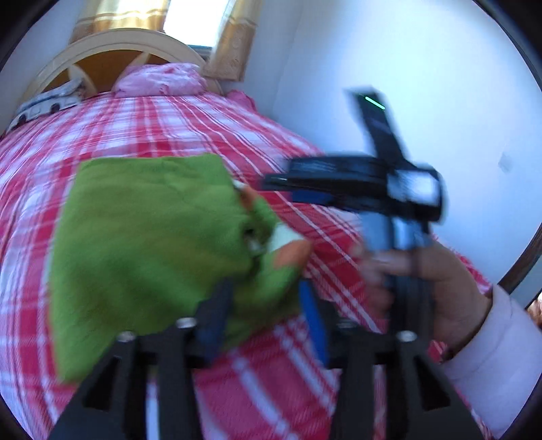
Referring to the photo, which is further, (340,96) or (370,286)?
(340,96)

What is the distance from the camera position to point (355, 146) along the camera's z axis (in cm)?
138.7

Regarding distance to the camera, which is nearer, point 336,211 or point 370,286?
point 370,286

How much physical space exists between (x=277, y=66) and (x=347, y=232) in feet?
6.969

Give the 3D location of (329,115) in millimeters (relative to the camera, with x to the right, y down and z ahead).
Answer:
(539, -989, 1493)

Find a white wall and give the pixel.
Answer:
[423,85]

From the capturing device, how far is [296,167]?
0.505ft

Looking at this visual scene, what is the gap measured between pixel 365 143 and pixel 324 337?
1600mm

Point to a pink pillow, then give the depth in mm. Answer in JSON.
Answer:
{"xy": [163, 81], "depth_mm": 856}

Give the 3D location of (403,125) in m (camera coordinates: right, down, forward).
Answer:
(0.920, -0.714, 1.021)

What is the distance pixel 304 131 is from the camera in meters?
1.756

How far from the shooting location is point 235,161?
0.374 m

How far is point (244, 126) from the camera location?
595 millimetres

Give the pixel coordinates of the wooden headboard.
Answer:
(112, 51)

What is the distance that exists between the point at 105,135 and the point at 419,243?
0.618 m

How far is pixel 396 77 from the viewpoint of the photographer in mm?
907

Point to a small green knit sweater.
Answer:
(146,237)

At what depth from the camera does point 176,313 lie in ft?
0.389

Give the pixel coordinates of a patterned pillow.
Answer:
(47, 105)

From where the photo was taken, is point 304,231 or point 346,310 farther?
point 304,231

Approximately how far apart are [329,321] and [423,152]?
1.430 metres

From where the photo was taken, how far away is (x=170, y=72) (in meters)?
0.887
